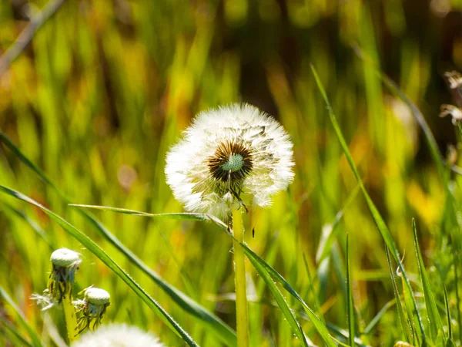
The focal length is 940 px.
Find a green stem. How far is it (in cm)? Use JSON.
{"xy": [70, 318], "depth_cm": 30.1}
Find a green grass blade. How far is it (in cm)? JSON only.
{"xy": [369, 200], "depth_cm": 32.1}
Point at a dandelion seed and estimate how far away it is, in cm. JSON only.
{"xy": [230, 161], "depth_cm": 29.7}
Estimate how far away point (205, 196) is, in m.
0.30
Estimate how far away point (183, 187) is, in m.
0.31
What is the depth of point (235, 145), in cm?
30.3
